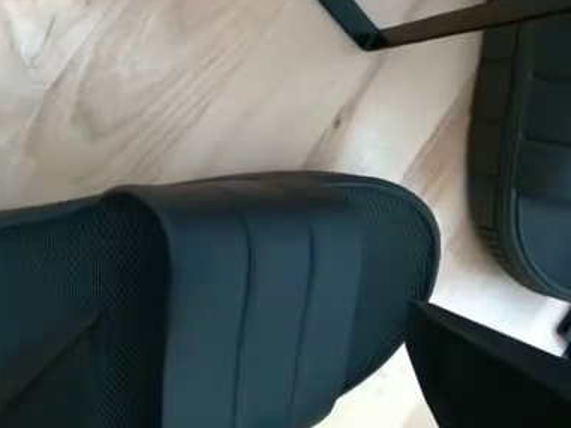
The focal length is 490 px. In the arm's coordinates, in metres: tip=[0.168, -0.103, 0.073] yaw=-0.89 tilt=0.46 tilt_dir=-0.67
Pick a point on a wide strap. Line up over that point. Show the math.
Wide strap: at (266, 246)
Where the gripper would land: (198, 274)
Offset right in the picture ≈ 0.024 m
Offset up in the picture ≈ 0.005 m
Picture right, in the arm's axes = (cos(yaw), sin(yaw)) = (cos(-0.89), sin(-0.89)) = (0.629, -0.777)
Picture up, in the arm's axes = (-sin(yaw), cos(yaw)) = (0.777, 0.629)
Move = offset right * picture right + offset up * picture up = 0.024 * (0.629, -0.777) + 0.005 * (0.777, 0.629) = (0.019, -0.016) m
New position = tip + move = (0.168, -0.103) + (0.019, -0.016) = (0.187, -0.119) m
Distance to move = sqrt(0.019^2 + (-0.016)^2) = 0.025 m
Already lined up (within 0.02 m)? 0.025 >= 0.02, so no
